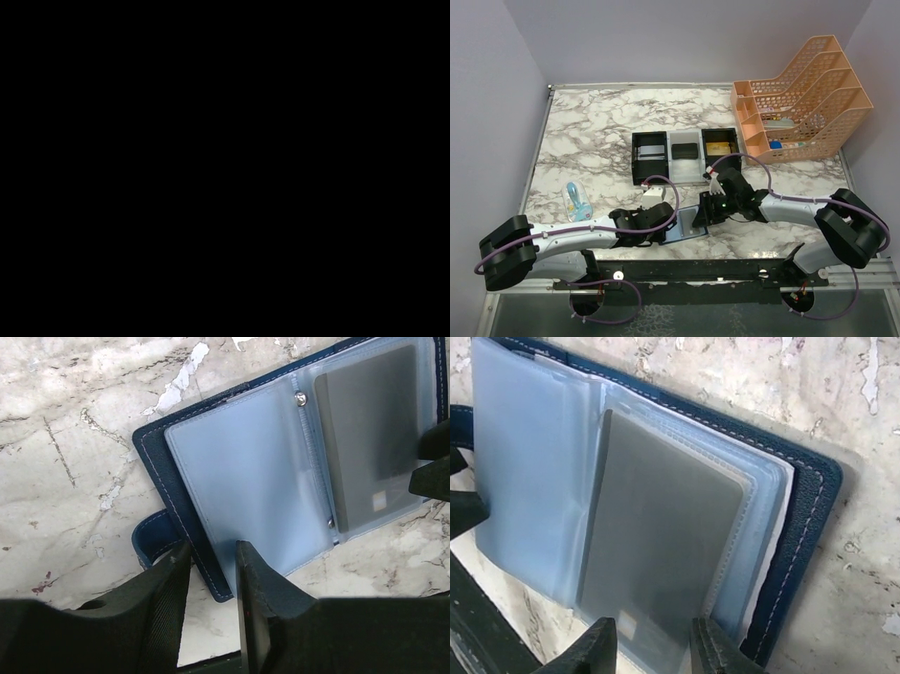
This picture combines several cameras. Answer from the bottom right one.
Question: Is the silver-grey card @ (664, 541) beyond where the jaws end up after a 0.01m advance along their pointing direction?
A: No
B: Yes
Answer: B

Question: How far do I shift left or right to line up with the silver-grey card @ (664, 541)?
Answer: Right: 0.003m.

